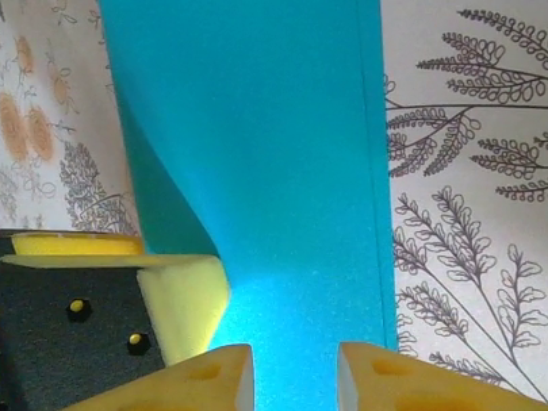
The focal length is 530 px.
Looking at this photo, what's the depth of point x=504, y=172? around 101 mm
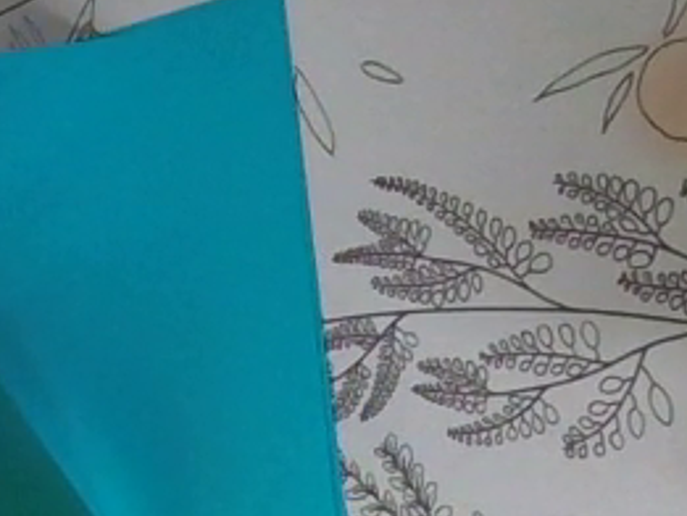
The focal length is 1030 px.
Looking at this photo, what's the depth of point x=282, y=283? around 157 mm
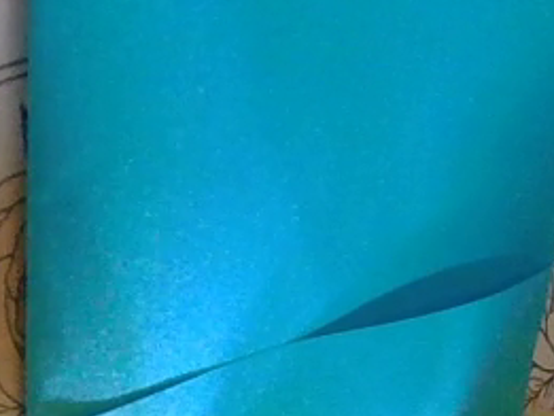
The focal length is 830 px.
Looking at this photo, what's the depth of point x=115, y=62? around 77 mm
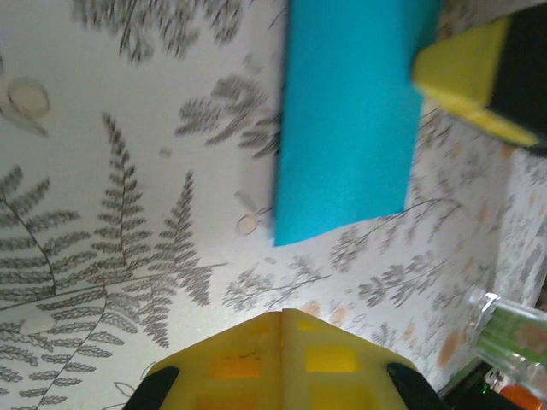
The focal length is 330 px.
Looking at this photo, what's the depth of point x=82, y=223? around 88 mm
